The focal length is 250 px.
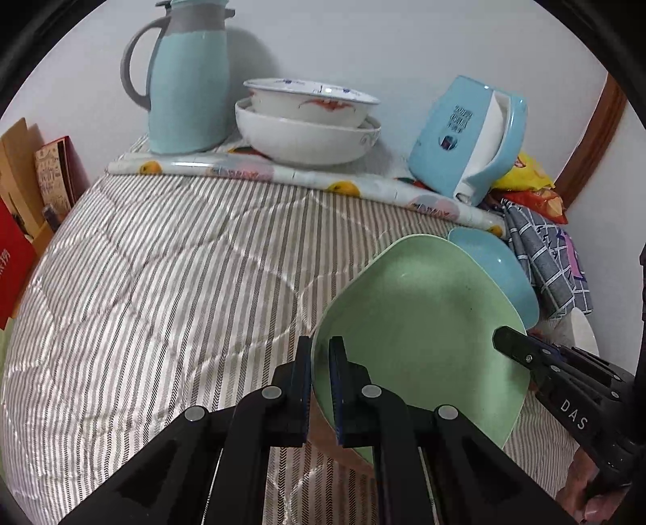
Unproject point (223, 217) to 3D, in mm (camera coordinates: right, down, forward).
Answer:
(-96, -64, 232)

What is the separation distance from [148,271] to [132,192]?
13.7 cm

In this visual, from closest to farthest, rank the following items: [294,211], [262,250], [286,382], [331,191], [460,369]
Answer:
[286,382]
[460,369]
[262,250]
[294,211]
[331,191]

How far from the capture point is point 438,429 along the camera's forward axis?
0.06 meters

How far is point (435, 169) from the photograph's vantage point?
12.28 inches

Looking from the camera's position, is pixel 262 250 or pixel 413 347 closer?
pixel 413 347

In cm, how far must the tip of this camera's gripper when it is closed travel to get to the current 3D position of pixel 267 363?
5.4

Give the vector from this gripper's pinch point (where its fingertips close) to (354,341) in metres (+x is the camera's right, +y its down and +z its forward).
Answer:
(0.022, 0.002, 0.014)

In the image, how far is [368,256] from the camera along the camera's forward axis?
239 mm

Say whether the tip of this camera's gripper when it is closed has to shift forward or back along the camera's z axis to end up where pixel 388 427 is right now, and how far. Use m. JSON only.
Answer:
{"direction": "back", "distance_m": 0.069}

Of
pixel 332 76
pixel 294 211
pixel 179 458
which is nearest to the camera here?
pixel 179 458

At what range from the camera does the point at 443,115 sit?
268 millimetres

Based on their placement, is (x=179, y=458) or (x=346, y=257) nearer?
(x=179, y=458)

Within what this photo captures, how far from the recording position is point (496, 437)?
10.5 cm

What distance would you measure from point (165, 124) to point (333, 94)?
25.2 cm

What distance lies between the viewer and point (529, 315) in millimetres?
218

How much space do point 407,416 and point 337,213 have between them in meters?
0.23

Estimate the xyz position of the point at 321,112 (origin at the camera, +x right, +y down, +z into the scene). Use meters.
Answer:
(0.003, -0.176, 0.216)

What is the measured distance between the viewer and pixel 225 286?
0.627 ft

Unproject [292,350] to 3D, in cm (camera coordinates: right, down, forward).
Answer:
(-1.9, 5.0, 17.4)

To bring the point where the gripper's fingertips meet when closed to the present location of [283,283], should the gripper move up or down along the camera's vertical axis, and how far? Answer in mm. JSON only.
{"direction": "up", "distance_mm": 33}

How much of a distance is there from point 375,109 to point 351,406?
1.477 ft

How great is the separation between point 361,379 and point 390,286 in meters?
0.09

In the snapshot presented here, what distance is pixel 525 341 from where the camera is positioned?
11.8cm

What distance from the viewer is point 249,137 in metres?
0.24

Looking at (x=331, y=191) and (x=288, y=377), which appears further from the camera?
(x=331, y=191)

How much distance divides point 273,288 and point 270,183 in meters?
0.14
